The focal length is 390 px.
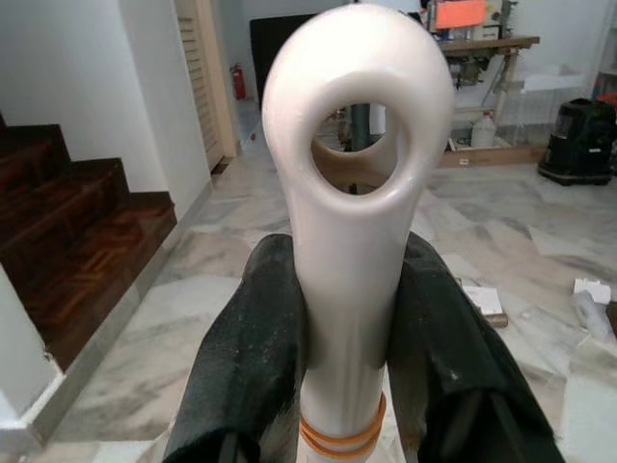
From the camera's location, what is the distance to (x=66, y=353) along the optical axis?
1.035 meters

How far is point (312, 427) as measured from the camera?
0.094 meters

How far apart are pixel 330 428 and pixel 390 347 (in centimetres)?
2.9

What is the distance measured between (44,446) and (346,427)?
118.5cm

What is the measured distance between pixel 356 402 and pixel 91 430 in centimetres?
115.2

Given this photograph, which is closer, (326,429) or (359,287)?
(359,287)

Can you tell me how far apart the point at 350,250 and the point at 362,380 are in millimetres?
37

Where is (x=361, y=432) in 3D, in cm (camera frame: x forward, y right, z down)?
(9.8, 1.2, 5.0)

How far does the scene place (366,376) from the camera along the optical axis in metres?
0.086

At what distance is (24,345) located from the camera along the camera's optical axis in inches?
36.14

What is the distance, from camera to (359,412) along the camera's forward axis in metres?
0.093

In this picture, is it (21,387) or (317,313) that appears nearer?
(317,313)

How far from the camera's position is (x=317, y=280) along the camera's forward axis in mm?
69

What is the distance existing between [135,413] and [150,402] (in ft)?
0.139

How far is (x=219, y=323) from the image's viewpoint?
6.8 centimetres

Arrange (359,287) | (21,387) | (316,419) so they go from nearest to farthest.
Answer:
(359,287) → (316,419) → (21,387)

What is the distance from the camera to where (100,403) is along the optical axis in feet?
3.440

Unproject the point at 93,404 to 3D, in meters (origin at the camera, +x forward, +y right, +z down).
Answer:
(1.047, -0.581, 0.464)

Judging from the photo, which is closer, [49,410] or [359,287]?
[359,287]

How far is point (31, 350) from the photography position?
36.84 inches

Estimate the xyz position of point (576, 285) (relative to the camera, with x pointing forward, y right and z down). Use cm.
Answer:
(129.2, 87.9, 17.8)

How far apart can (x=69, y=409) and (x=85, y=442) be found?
0.405ft

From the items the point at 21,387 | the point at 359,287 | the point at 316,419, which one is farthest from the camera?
the point at 21,387
